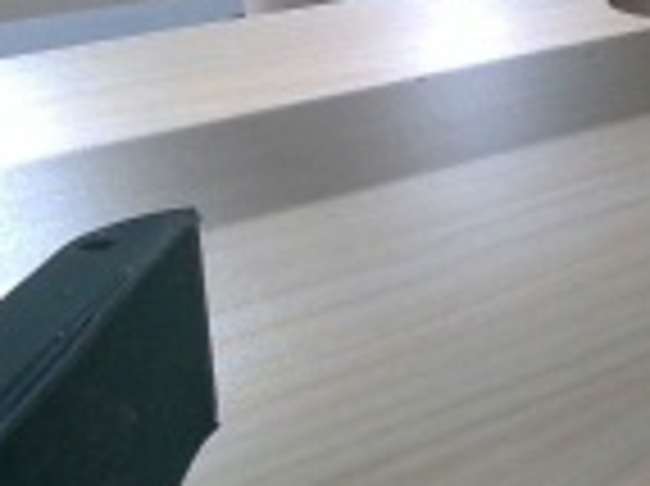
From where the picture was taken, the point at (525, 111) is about 16 inches away.
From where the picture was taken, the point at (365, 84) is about 17 inches away.
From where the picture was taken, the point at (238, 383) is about 10 inches away.
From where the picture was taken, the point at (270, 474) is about 9 inches away.
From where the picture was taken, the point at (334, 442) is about 9 inches away.
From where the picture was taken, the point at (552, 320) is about 10 inches away.
